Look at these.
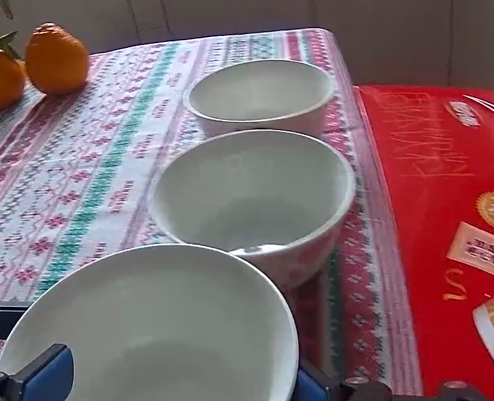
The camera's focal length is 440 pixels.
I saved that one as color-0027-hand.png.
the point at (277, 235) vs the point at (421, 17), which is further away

point at (421, 17)

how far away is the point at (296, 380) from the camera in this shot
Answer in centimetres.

12.0

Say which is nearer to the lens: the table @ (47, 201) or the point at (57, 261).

point at (57, 261)

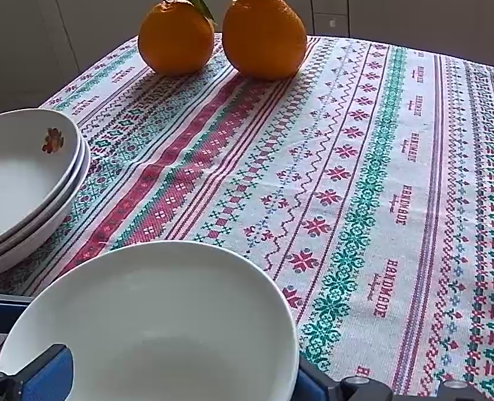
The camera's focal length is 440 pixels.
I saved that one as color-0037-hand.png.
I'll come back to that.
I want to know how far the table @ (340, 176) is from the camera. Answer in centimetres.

30.7

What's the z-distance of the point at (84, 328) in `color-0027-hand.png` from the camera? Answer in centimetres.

16.0

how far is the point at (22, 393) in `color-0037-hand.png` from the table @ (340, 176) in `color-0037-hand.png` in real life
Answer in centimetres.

25.3

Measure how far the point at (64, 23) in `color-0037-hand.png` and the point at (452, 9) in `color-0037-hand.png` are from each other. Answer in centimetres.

108.3

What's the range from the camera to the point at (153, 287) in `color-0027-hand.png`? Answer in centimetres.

17.0

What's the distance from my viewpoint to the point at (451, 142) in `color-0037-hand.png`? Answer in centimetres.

33.3

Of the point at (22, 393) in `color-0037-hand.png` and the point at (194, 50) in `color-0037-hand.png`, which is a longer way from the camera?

point at (194, 50) in `color-0037-hand.png`

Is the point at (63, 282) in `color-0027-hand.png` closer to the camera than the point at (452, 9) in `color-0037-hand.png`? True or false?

True.

